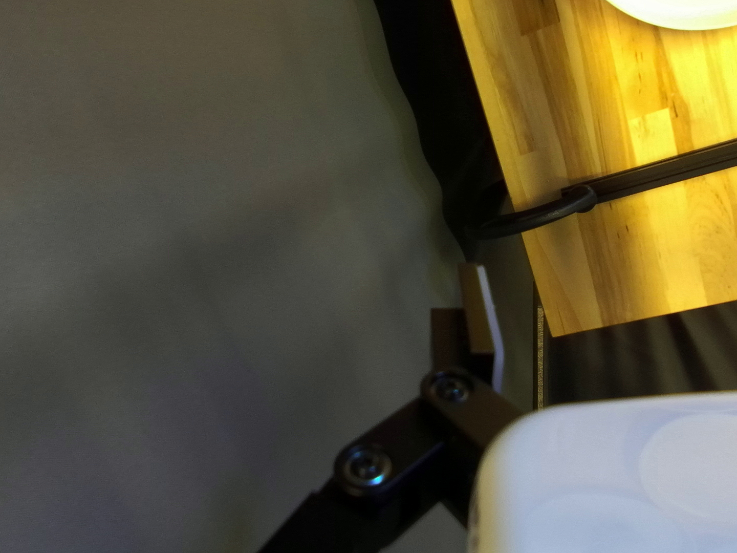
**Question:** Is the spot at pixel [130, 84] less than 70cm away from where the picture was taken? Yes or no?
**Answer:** Yes

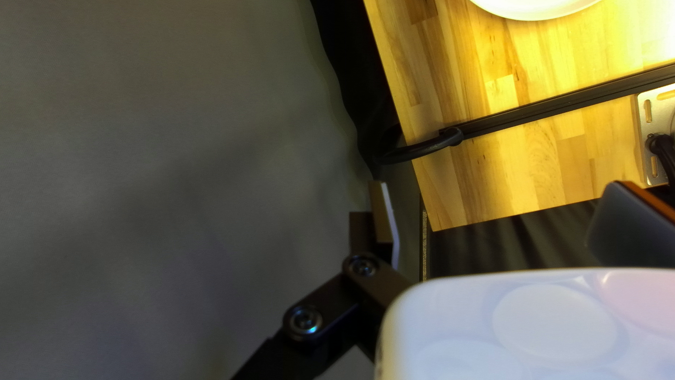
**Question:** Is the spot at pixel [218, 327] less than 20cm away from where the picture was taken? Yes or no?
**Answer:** No

